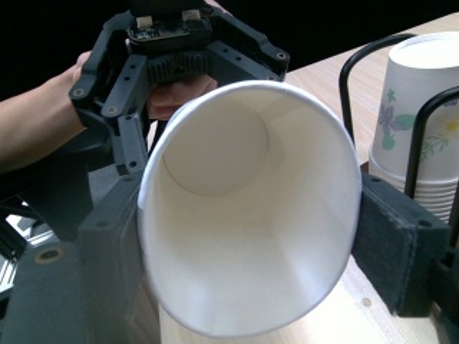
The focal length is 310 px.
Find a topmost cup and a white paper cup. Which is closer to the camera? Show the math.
Topmost cup: at (442, 60), depth ≈ 17.6 cm
White paper cup: at (250, 189), depth ≈ 15.4 cm
Depths: 15.4 < 17.6
Closer to the camera: white paper cup
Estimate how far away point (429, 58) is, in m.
0.182
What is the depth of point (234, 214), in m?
0.142
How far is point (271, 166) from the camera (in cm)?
14.4
